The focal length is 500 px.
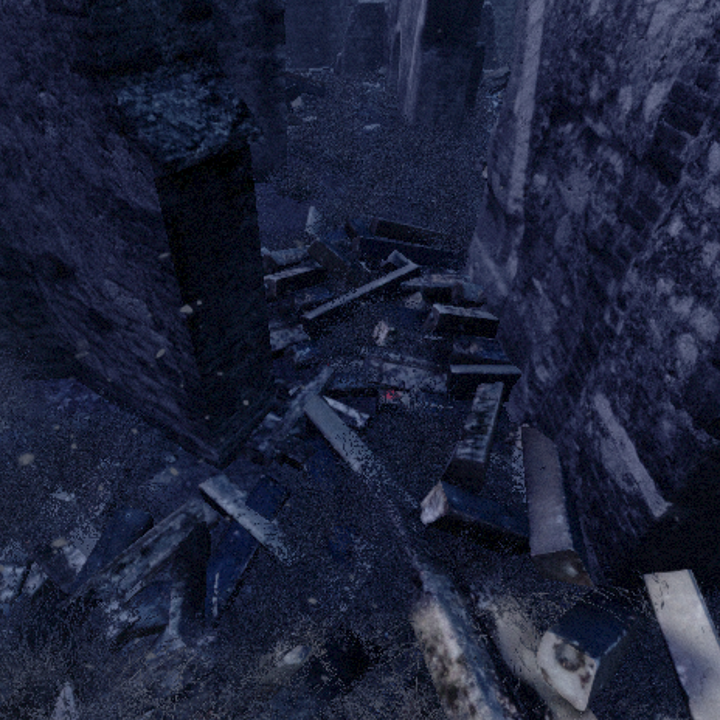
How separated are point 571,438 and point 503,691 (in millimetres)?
1453

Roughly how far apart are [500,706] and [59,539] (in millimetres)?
2396

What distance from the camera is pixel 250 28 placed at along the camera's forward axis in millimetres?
6141

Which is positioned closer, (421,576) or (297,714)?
(297,714)

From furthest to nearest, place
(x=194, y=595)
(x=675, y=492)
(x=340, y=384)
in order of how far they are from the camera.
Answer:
(x=340, y=384)
(x=194, y=595)
(x=675, y=492)

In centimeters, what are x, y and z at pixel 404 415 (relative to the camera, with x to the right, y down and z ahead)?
(31, 41, 373)

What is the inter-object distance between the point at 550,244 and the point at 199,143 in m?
2.39

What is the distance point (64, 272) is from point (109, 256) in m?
0.62

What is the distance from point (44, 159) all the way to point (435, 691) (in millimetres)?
3279

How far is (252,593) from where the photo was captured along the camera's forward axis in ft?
8.76

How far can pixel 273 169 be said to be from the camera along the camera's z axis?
715 centimetres

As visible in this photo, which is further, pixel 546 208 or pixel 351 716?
pixel 546 208

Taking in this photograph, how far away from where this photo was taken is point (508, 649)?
240 centimetres

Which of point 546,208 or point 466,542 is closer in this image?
point 466,542

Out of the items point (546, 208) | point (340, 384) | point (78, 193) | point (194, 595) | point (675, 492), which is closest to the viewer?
point (675, 492)

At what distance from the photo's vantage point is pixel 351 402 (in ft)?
13.1

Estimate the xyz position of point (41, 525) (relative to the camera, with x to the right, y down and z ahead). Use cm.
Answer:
(-185, 96, 273)

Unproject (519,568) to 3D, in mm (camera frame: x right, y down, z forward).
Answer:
(875, 1167, 2843)

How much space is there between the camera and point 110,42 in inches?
74.1

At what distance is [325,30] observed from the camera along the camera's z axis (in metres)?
13.3

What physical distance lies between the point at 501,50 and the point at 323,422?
577 inches

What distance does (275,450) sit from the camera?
3.42m

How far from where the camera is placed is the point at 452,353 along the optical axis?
4028 mm
